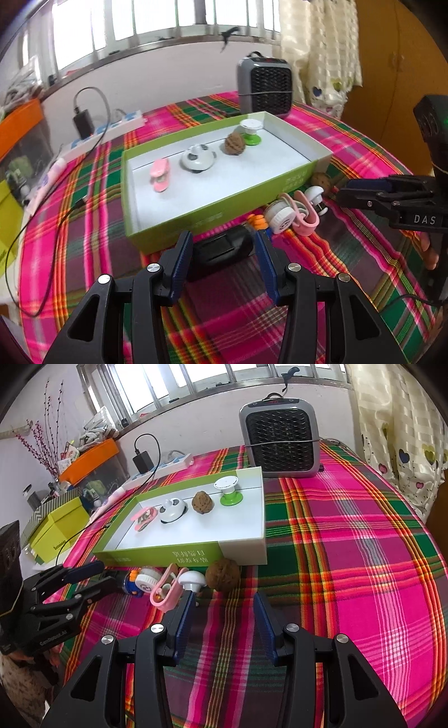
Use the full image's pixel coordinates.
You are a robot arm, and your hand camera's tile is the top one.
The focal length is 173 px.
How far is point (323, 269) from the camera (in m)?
0.12
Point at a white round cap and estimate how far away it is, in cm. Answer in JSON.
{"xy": [280, 218], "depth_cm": 13.3}
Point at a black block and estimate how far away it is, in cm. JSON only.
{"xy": [221, 248], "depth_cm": 12.2}
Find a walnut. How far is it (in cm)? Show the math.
Pixel: (234, 143)
Edges: (234, 131), (234, 155)
Size in pixels = 155 - 131 = 24 px
Real size ≈ 3.2 cm
Depth = focal length × real size / size in pixels = 173 × 3.2 / 24 = 23.1 cm
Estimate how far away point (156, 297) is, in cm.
6.3
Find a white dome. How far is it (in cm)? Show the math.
Pixel: (197, 160)
Edges: (184, 151), (213, 165)
Size in pixels = √((213 - 184)² + (165 - 151)²) = 32 px
Real size ≈ 4.0 cm
Depth = focal length × real size / size in pixels = 173 × 4.0 / 32 = 21.6 cm
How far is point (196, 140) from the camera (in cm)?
24.8
